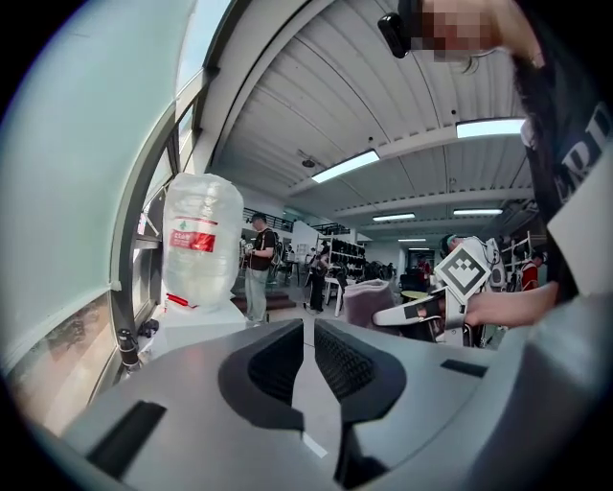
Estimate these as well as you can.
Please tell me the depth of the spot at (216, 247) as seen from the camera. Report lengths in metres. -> Maybe 0.430 m.
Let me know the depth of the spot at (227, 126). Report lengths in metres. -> I'd estimate 1.511 m.
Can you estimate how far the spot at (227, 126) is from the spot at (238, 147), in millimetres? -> About 676 mm, straight-line.
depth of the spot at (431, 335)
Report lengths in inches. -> 6.6 in or so.
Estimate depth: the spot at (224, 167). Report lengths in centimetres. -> About 262.9 cm.
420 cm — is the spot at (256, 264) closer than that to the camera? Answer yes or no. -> Yes
